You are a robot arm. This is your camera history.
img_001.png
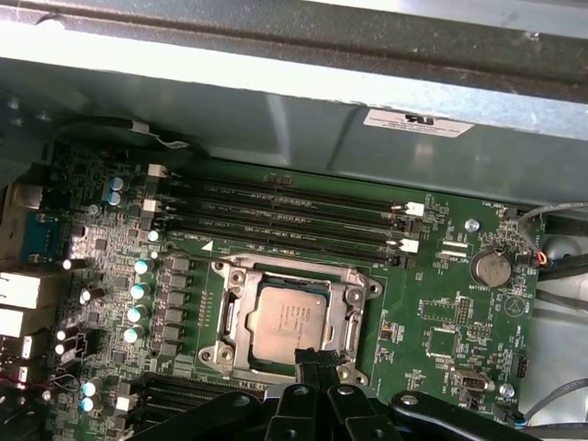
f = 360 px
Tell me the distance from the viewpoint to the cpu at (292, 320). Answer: 8.3 inches.
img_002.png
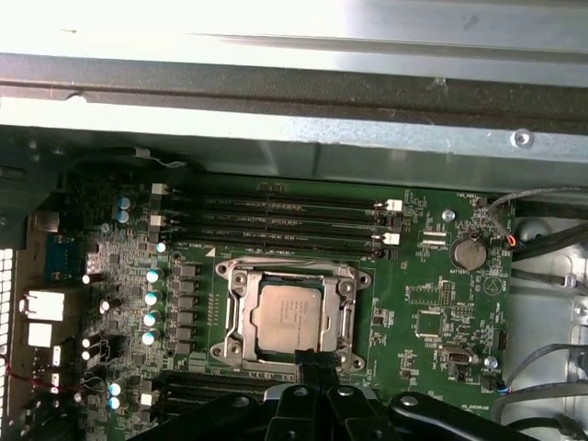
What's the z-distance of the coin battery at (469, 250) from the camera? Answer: 9.2 inches.
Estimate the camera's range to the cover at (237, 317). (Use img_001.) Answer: 8.3 inches.
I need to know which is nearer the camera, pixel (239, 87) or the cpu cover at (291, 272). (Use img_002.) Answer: Pixel (239, 87).
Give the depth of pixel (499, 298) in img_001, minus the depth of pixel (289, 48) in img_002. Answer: -2.0 inches.
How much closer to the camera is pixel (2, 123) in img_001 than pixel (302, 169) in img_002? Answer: 2.2 inches.
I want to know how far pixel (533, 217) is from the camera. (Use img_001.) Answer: 8.3 inches.
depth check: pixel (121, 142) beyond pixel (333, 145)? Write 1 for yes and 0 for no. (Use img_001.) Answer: 1
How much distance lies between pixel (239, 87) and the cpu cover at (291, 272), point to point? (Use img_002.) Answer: 6.4 inches.
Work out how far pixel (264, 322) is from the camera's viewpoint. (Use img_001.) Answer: 8.3 inches.
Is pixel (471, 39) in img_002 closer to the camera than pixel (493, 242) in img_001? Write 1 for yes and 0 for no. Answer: 0
